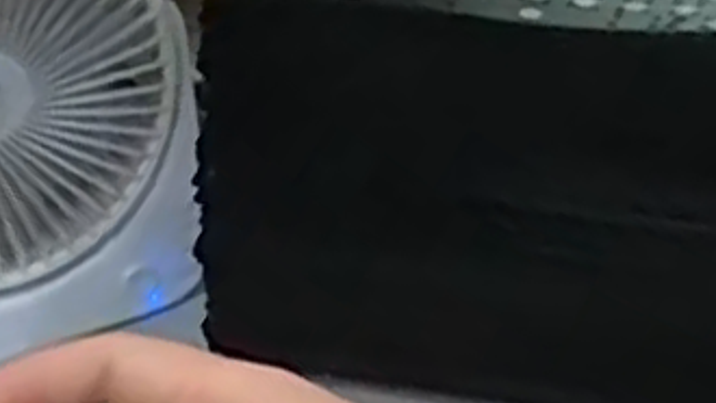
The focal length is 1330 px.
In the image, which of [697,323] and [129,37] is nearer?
[697,323]

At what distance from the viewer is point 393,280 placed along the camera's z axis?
1.770 ft

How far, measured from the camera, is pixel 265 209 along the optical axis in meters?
0.547

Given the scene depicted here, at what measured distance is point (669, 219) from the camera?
1.596ft

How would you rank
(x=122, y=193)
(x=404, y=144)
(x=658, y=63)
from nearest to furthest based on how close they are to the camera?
1. (x=658, y=63)
2. (x=404, y=144)
3. (x=122, y=193)

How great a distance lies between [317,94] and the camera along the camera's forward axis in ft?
1.732

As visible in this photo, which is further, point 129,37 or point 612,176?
point 129,37

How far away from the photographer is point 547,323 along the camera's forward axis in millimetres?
524

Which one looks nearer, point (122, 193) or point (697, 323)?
point (697, 323)

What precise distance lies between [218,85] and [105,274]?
10.9 cm

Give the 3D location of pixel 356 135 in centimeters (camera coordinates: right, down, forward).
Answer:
(0.0, -2.6, 52.8)

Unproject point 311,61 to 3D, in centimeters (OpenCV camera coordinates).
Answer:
(-1.8, -5.5, 52.4)

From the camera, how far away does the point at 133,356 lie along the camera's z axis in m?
0.336

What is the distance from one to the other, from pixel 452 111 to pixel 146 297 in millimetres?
191

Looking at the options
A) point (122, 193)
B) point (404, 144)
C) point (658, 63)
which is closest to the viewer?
point (658, 63)

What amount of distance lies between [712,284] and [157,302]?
26.2 cm

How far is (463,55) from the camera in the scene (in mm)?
497

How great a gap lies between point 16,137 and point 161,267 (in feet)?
0.336

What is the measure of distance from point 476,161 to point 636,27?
0.261 ft

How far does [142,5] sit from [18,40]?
0.177 ft

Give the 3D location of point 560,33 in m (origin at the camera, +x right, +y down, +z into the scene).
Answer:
(0.074, -0.061, 0.482)

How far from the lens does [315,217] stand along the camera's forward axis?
542 mm

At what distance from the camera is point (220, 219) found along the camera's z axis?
55.6 cm
